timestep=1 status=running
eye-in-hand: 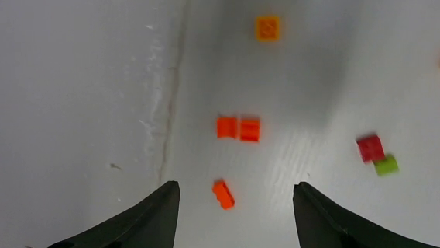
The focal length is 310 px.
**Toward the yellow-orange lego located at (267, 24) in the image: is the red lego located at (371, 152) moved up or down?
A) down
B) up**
B

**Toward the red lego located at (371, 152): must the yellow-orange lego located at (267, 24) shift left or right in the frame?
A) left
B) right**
B

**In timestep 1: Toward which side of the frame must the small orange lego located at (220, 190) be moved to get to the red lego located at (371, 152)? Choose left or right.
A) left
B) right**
B

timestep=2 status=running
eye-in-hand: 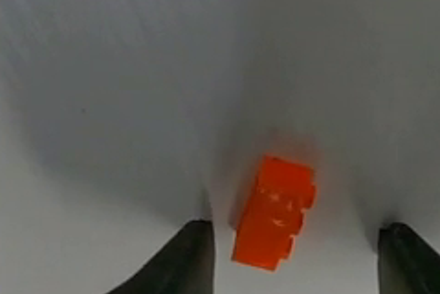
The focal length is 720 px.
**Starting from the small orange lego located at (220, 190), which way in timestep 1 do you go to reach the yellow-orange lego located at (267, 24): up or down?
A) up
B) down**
A

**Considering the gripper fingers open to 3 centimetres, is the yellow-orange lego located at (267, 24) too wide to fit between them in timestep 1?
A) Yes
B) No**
B

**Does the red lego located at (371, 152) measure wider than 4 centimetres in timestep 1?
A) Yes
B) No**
B

